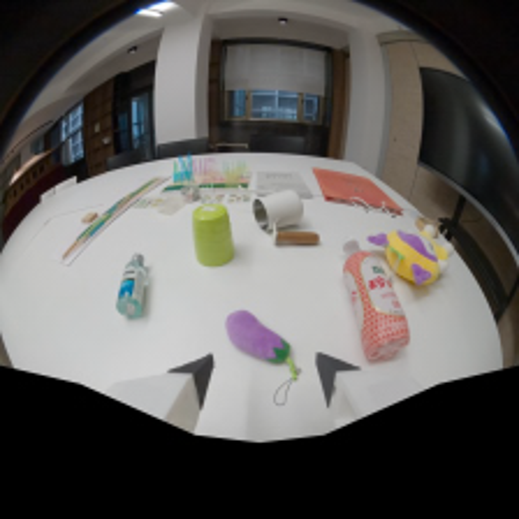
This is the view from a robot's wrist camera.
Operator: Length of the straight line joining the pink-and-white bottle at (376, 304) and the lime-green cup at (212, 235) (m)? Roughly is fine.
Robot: Roughly 0.25 metres.
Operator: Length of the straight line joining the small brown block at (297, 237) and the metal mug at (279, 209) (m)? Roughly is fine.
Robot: Roughly 0.07 metres.
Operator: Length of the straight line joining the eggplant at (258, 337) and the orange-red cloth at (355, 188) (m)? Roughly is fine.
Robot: Roughly 0.68 metres.
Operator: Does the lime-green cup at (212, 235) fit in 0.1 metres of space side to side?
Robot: yes
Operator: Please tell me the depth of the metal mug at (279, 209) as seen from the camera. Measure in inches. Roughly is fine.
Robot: It's about 15 inches away.
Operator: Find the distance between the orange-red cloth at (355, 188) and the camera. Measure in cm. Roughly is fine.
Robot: 67 centimetres.
